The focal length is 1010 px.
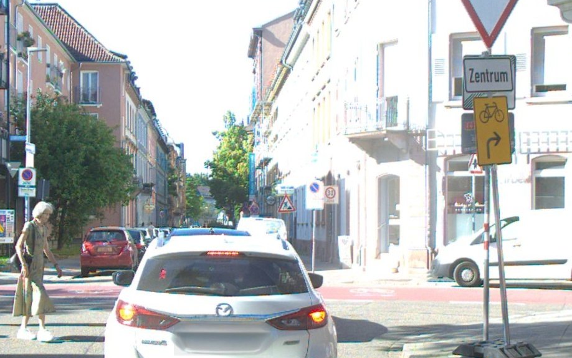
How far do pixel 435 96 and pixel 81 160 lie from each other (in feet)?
59.5

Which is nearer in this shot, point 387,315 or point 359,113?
point 387,315

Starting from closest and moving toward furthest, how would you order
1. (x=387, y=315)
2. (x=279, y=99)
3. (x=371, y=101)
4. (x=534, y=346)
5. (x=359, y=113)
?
1. (x=534, y=346)
2. (x=387, y=315)
3. (x=371, y=101)
4. (x=359, y=113)
5. (x=279, y=99)

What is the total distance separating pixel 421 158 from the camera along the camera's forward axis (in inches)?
1240

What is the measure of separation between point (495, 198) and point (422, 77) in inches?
167

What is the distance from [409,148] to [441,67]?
2.56 metres

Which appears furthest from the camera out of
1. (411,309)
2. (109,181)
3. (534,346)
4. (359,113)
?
(109,181)

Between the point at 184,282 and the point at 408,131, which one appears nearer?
the point at 184,282

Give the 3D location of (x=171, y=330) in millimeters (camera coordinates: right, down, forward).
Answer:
(-822, 1033, 7126)

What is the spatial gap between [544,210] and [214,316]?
19469mm

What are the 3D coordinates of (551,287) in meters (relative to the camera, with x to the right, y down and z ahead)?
(6.57, 2.57, 25.04)

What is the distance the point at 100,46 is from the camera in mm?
72253

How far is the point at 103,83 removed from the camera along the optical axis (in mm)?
70618

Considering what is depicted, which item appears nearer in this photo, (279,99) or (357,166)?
(357,166)

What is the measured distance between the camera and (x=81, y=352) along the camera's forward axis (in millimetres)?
12294

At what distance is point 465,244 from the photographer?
25.9m

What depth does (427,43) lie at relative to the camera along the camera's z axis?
104 feet

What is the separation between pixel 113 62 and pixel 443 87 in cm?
4277

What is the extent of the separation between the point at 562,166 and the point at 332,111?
13.4 m

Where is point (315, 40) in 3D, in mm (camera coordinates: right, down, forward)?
(1444, -6429, 49818)

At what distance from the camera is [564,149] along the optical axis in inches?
1189

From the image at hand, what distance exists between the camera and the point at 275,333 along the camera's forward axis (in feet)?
23.6

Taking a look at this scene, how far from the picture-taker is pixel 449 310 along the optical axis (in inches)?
720
